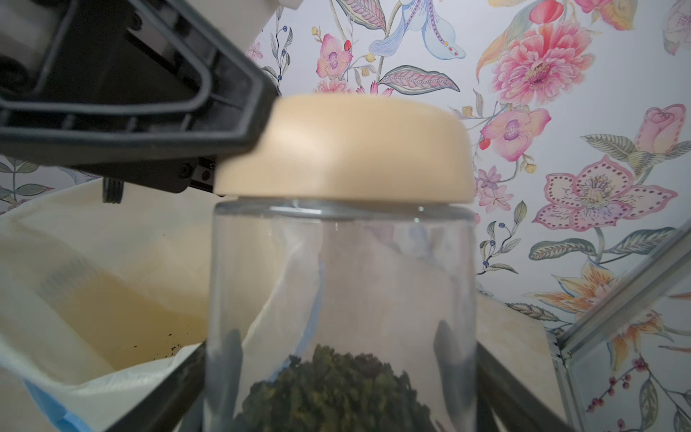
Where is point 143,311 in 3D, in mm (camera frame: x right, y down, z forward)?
(-281, 141, 350)

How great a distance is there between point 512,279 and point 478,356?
646 millimetres

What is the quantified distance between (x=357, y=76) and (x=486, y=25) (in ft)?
0.85

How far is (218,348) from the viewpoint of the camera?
0.219 ft

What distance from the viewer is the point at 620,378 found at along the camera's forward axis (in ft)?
1.49

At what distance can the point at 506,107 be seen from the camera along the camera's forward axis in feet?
1.50

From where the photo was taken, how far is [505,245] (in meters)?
0.56

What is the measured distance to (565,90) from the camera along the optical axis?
0.41m

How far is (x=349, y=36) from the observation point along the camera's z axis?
54.0cm

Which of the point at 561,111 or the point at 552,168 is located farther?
the point at 552,168

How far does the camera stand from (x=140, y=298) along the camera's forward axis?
1.111 feet

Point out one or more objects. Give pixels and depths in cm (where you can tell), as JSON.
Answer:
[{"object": "clear squat jar", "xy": [340, 269]}, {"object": "lid", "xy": [348, 149], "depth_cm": 5.3}]

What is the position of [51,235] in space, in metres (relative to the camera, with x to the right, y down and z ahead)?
(-0.288, 0.027, 0.243)

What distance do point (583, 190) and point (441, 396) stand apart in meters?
0.59

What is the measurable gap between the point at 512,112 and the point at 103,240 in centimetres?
66.5

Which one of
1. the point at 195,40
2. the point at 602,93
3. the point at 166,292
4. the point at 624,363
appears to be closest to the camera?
the point at 195,40

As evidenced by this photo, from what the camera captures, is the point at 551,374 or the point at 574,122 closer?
the point at 574,122

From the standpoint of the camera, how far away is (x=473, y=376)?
6.8cm
